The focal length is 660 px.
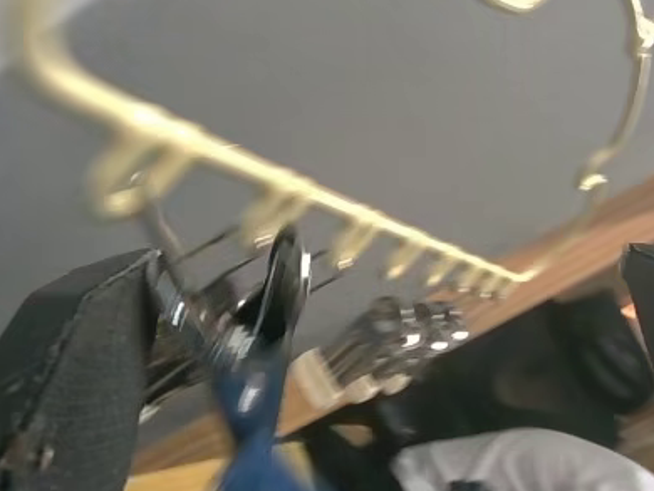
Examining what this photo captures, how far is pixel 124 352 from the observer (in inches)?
3.48

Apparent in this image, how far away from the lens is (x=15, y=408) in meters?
0.065

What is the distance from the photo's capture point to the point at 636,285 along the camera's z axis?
10.2 centimetres

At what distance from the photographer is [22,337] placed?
2.92 inches

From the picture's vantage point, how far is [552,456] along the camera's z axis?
1.044 meters

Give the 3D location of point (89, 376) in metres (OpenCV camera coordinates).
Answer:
(-0.027, 0.015, 0.077)

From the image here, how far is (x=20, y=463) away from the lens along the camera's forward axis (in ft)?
0.206

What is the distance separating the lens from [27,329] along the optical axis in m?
0.075

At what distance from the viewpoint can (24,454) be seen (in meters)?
0.063

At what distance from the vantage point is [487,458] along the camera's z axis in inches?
41.72

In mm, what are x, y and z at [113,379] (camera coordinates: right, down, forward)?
(-27, 17, 84)
